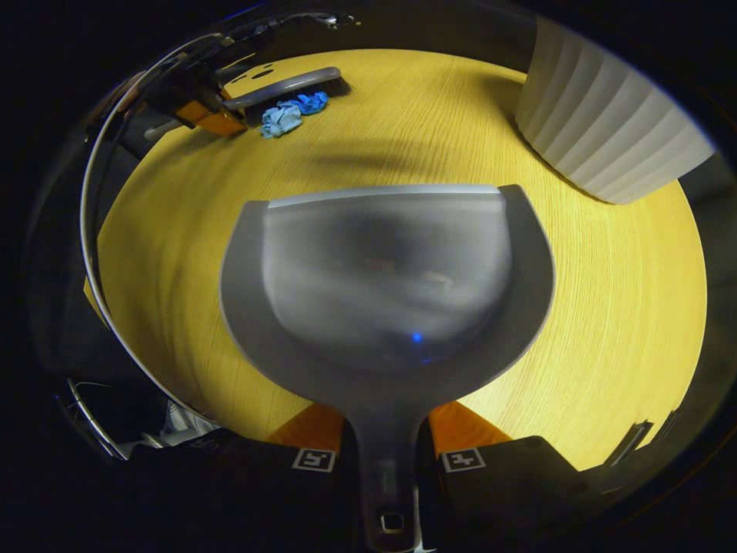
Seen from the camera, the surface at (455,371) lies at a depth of 11.8 cm.
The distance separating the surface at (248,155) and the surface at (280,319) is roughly 18.8 cm.
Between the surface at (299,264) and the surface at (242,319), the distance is 5.5 cm.
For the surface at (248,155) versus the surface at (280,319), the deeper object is the surface at (248,155).
